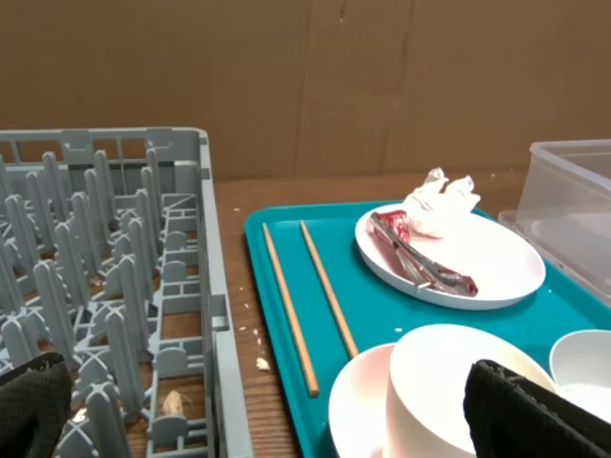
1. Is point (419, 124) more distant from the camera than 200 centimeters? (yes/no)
no
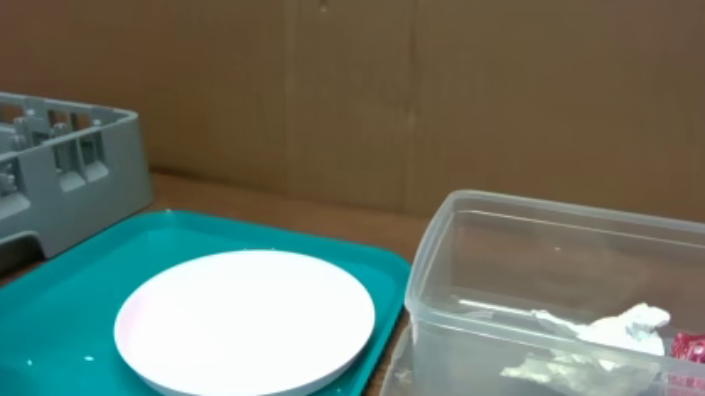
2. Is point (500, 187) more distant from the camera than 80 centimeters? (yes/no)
no
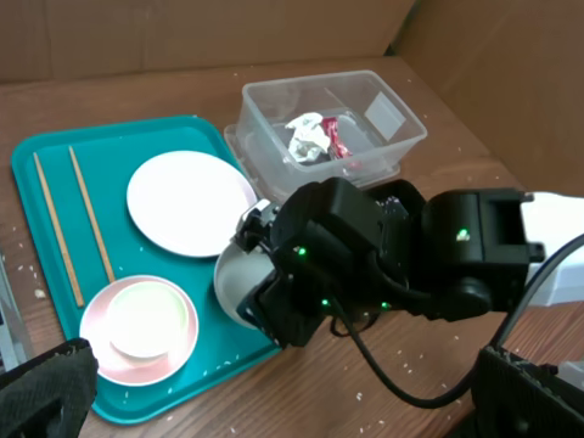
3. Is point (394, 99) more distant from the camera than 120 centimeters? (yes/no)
no
